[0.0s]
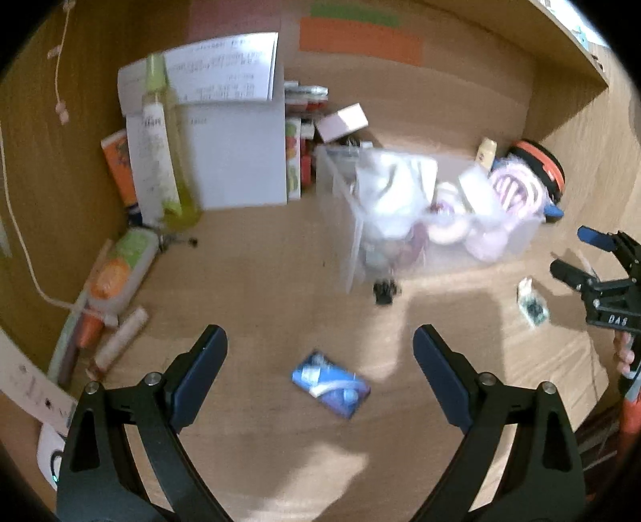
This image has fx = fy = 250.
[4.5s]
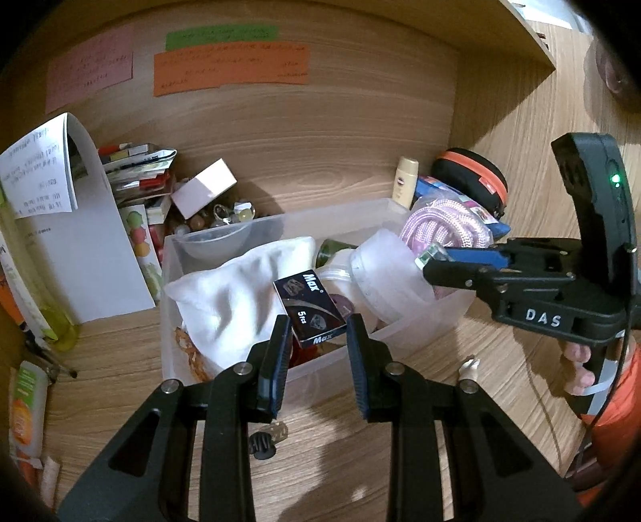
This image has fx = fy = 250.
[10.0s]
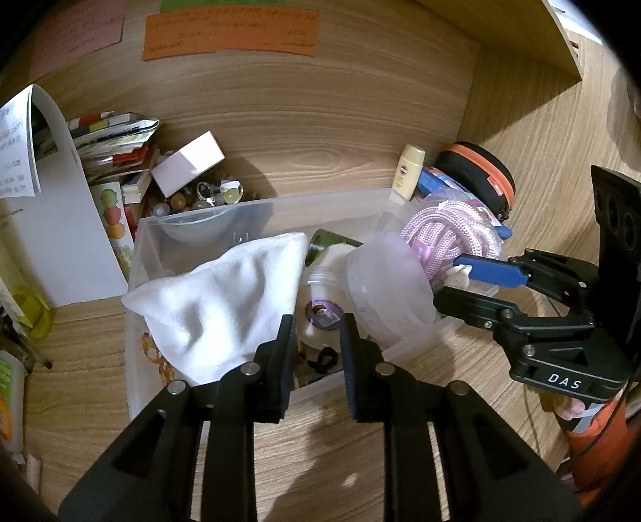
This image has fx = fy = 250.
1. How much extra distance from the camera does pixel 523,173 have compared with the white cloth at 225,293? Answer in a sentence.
It's 18.3 cm deeper.
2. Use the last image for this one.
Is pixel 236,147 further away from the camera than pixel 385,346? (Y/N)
Y.
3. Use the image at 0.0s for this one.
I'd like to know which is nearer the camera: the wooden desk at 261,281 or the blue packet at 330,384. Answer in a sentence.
That's the blue packet.
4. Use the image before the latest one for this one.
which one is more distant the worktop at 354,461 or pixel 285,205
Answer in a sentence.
Pixel 285,205 is further away.
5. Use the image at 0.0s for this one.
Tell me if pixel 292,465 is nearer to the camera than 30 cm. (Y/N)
Y.
